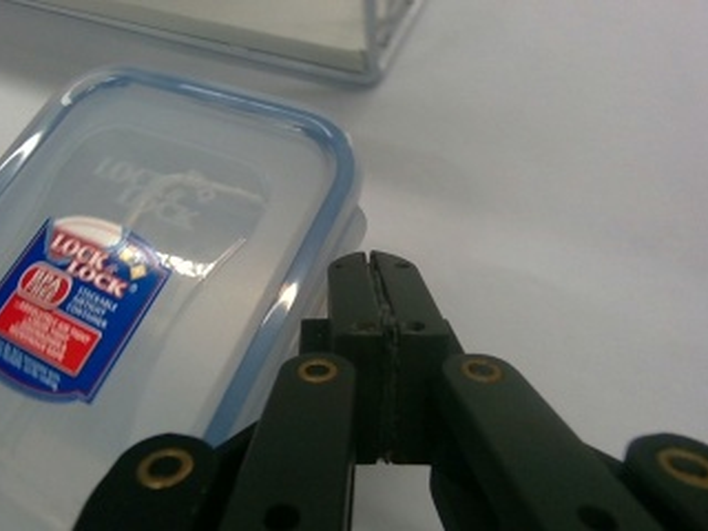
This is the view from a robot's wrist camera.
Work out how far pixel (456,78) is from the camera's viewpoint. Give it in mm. It's about 182 millimetres away.
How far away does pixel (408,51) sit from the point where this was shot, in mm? 189 millimetres or so.
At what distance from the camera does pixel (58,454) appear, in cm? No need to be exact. It's about 12 centimetres away.
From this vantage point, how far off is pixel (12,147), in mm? Approximately 186 millimetres.
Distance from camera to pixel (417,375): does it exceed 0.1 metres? No.
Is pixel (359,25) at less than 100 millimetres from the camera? No.
